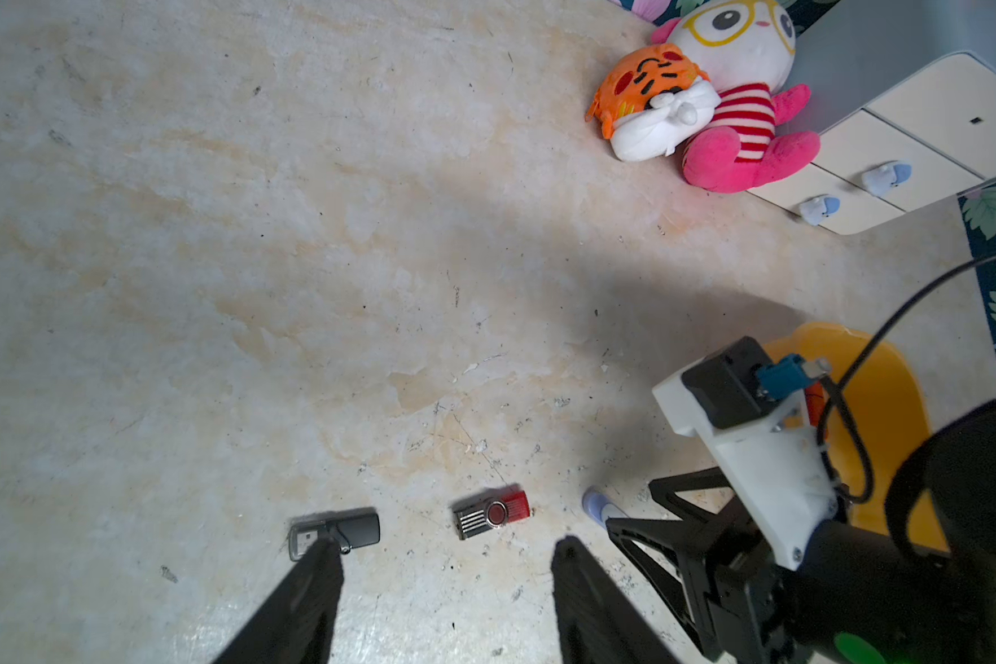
1. what's the side-to-side gap from the fingers to the black flash drive at x=347, y=530
[centimeters]
6.7 centimetres to the left
2. what's the side-to-side gap from the fingers to the red flash drive at x=493, y=515
[centimeters]
2.6 centimetres to the right
3. Still short of the black flash drive at x=347, y=530 after the jaws advance 20 centimetres straight ahead?
no
4. After going 7 centimetres forward, am I still short of the red flash drive at x=493, y=515?
yes
